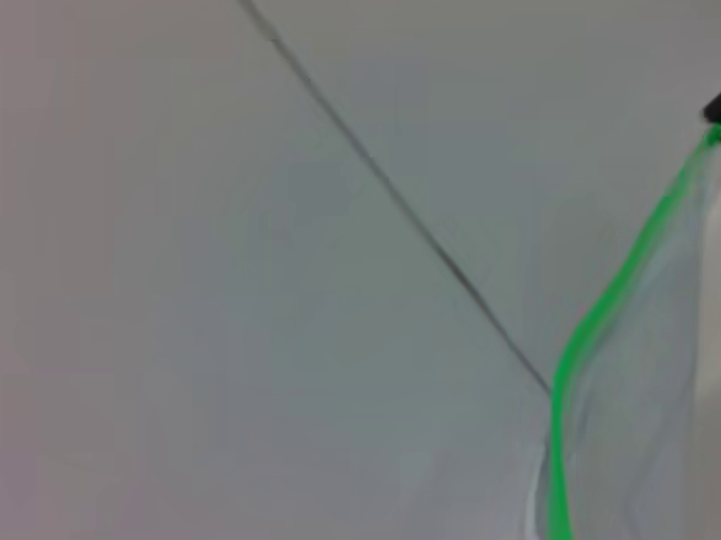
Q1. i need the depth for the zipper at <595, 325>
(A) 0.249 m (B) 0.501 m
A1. (B) 0.501 m

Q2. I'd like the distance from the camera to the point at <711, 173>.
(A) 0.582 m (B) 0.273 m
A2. (A) 0.582 m

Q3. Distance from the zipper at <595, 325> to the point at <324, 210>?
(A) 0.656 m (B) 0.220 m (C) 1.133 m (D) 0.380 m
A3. (B) 0.220 m

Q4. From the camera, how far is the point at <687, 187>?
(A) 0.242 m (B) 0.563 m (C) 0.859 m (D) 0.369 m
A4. (B) 0.563 m

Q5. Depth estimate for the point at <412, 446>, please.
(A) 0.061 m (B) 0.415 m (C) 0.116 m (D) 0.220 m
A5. (B) 0.415 m

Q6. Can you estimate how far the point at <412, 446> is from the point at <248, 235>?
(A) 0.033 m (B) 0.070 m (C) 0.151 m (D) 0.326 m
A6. (C) 0.151 m

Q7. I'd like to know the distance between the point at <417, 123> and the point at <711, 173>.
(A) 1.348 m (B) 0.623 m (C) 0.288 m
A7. (C) 0.288 m

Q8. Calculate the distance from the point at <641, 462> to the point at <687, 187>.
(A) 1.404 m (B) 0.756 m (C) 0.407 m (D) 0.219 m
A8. (D) 0.219 m

